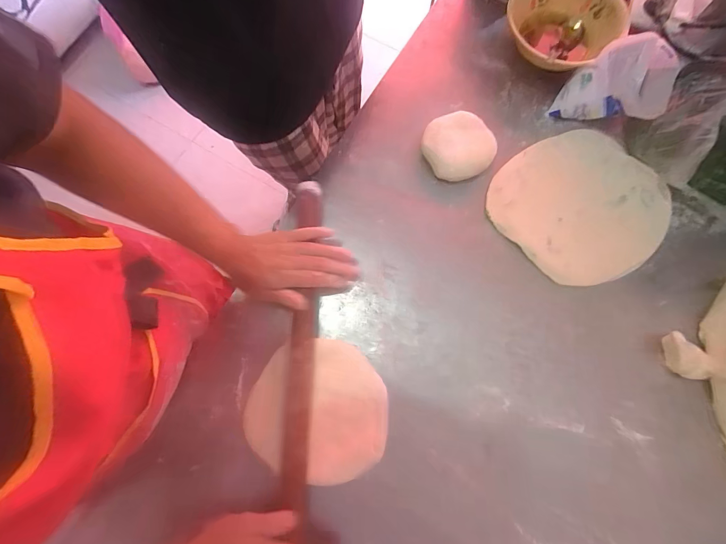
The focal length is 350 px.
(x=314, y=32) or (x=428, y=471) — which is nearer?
(x=428, y=471)

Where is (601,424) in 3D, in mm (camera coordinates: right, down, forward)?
(296, 190, 437)

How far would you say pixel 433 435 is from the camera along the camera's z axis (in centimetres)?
44.2

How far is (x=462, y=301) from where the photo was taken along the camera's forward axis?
47.9cm

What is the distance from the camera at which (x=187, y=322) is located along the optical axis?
1.516 ft

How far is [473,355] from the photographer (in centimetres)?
46.0

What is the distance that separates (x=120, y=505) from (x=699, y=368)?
0.714 m

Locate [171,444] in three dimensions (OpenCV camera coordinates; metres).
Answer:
(-0.239, 0.216, 0.440)

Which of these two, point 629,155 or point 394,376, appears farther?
point 629,155

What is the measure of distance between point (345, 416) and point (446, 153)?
38.3 centimetres

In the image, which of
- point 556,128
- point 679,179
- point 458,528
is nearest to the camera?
point 458,528

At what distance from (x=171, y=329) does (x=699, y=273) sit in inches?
27.58

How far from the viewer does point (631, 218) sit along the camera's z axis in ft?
1.600

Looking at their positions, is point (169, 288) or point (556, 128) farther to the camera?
point (556, 128)

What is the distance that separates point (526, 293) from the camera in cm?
47.8

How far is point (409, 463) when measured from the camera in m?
0.440

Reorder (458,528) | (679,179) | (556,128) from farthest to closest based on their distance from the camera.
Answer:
(556,128), (679,179), (458,528)

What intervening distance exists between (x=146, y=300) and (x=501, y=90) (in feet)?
1.896

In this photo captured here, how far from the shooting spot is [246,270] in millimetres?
425

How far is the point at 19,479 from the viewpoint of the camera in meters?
0.177

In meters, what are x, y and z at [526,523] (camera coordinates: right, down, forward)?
(0.192, 0.294, 0.413)

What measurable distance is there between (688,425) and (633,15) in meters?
0.580

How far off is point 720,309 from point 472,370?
13.07 inches
